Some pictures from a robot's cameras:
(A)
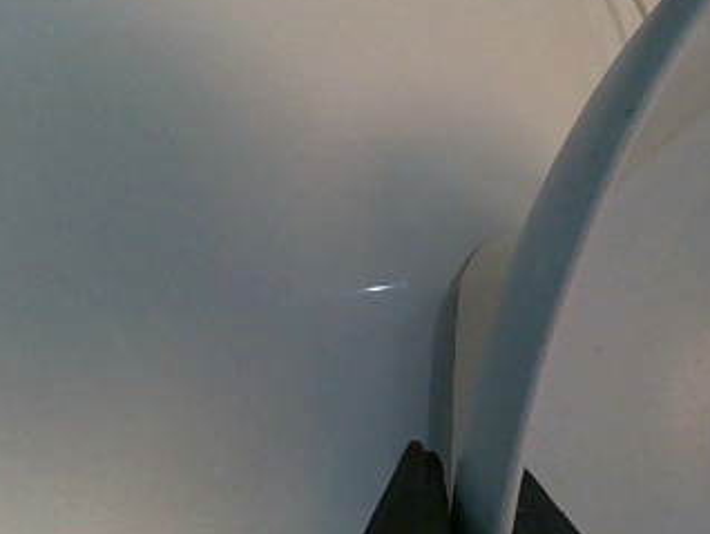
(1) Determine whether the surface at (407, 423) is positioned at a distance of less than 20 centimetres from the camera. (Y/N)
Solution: N.
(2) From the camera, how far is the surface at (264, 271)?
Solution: 41.8 centimetres.
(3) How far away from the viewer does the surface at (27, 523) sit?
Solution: 34.3 centimetres.
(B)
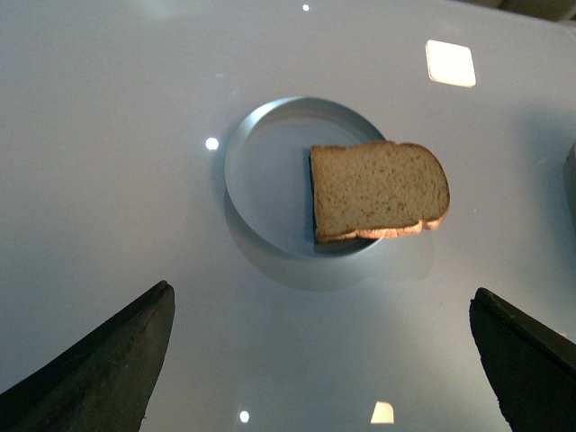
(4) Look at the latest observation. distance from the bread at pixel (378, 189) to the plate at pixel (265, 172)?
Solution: 12.3 centimetres.
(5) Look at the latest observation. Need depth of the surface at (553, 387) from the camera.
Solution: 7.2 centimetres.
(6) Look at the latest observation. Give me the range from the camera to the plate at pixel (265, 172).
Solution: 40.0 centimetres.
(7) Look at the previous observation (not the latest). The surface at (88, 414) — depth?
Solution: 36.3 centimetres.
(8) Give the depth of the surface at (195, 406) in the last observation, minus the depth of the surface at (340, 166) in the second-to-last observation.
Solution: -14.6 centimetres.
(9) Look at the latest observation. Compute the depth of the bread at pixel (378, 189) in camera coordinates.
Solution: 37.9 centimetres.
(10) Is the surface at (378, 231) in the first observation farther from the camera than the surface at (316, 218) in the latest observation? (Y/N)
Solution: Y.
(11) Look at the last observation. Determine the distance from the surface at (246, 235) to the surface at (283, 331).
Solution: 10.2 centimetres.
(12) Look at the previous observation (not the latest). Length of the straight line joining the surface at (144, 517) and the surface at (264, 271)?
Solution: 12.1 centimetres.
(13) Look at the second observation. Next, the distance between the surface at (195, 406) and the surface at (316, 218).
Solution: 20.5 centimetres.
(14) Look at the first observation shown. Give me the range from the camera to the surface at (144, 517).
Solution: 36.9 centimetres.
